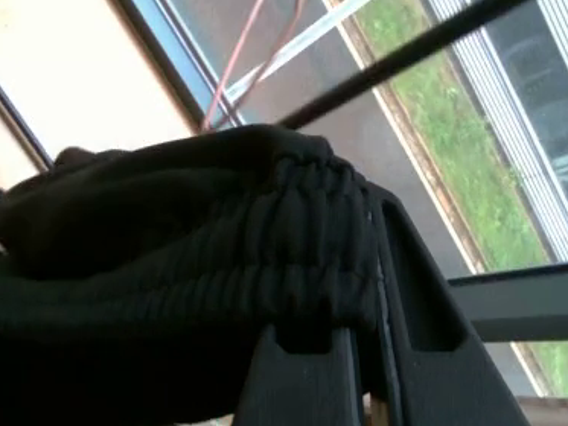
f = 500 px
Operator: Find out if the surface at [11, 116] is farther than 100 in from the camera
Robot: no
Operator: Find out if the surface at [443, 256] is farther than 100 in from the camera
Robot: no
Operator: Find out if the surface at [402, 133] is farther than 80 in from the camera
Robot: no
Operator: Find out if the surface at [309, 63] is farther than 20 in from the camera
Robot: yes
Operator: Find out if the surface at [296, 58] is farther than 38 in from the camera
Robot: yes
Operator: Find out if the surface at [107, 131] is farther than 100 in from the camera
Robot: no
